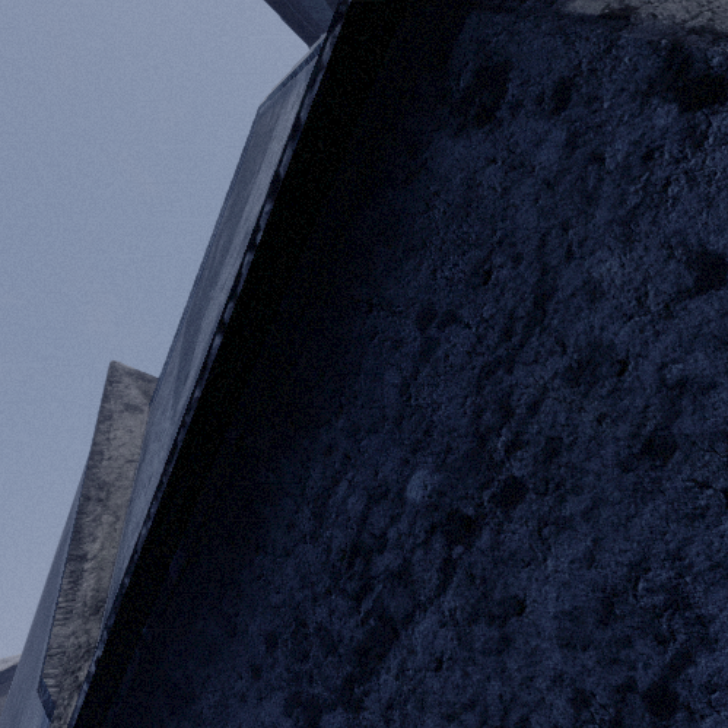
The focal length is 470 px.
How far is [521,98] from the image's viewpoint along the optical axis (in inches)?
89.7

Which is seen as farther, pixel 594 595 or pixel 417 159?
pixel 417 159

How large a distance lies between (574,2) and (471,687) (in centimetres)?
347

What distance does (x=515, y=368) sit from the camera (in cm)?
236

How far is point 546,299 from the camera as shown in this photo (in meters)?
2.28

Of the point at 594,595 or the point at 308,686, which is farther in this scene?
the point at 308,686

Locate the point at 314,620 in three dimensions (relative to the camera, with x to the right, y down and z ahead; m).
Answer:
(-0.32, 1.56, 2.95)

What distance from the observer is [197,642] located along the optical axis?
11.2 ft

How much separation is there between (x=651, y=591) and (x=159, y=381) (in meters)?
8.40

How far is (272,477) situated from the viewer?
305 centimetres

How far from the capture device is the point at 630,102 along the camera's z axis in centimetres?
209

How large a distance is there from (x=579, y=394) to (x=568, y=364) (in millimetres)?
147

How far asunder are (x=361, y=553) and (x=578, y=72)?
8.91ft

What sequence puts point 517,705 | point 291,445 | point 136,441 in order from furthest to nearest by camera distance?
point 136,441 → point 291,445 → point 517,705

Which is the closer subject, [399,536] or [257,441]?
[399,536]

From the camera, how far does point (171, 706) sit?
356cm

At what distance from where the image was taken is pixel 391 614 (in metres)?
2.71

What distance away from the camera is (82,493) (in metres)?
6.20

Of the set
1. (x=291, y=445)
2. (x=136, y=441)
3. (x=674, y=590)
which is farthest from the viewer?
(x=136, y=441)

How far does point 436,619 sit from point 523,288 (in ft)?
5.84

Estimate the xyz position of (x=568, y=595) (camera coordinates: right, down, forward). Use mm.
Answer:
(924, 1056, 2309)

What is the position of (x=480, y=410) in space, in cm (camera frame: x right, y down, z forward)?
(58, 23, 244)

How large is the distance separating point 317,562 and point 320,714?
2.98ft
